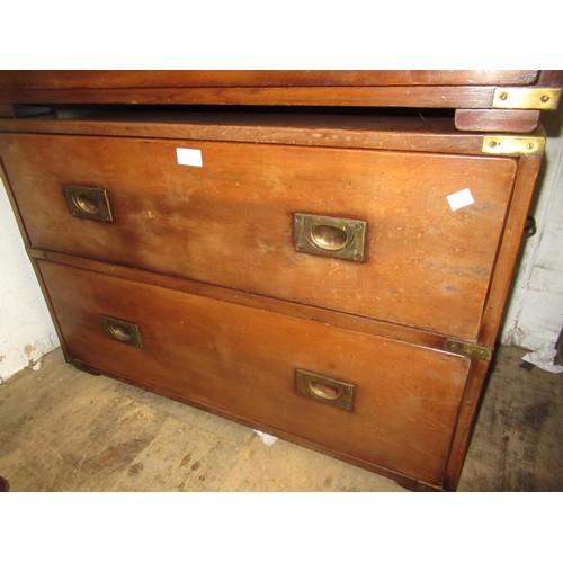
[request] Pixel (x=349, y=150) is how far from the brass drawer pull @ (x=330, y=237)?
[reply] 11.7 centimetres.
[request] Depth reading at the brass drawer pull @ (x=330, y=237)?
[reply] 62.6 centimetres.
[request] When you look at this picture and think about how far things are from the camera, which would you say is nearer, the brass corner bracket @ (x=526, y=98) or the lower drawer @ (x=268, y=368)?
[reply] The brass corner bracket.
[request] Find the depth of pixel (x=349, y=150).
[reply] 55.8 centimetres.
